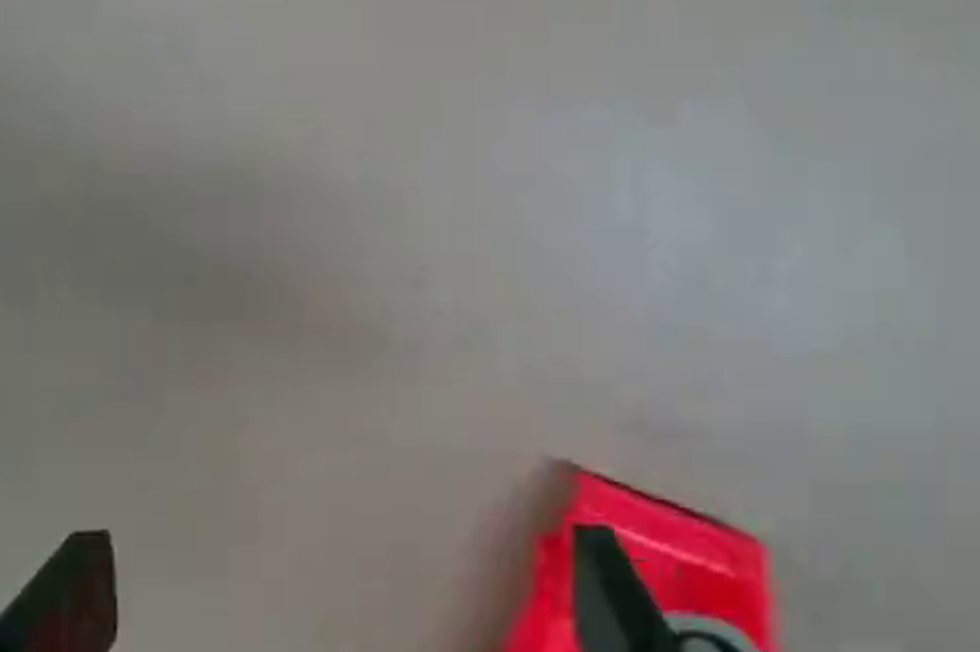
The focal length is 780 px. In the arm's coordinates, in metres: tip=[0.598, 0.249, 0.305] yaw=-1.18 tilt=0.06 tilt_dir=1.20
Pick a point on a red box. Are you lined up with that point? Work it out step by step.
Red box: at (701, 570)
Going straight down, the gripper lands at: (400, 316)
Gap right in the picture ~ 0.170 m
Gap up in the picture ~ -0.141 m
Picture right, in the arm's axes = (cos(yaw), sin(yaw)) = (cos(-1.18), sin(-1.18)) = (0.381, -0.925)
Picture up, in the arm's axes = (-sin(yaw), cos(yaw)) = (0.925, 0.381)
Move = gap right * picture right + gap up * picture up = 0.170 * (0.381, -0.925) + (-0.141) * (0.925, 0.381) = (-0.066, -0.211) m
New position = tip + move = (0.598, 0.249) + (-0.066, -0.211) = (0.532, 0.038) m
Length of the move = sqrt((-0.066)**2 + (-0.211)**2) = 0.221 m
Lined up (within 0.02 m)? 0.221 >= 0.02, so no
